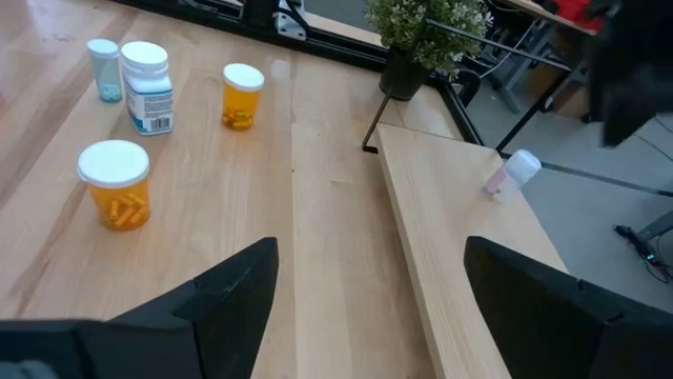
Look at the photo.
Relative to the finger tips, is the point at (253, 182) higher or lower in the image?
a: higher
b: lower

a

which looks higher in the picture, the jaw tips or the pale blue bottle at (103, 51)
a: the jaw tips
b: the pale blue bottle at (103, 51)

b

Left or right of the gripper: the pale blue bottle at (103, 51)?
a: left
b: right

a

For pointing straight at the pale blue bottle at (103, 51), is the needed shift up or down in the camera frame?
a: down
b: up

b

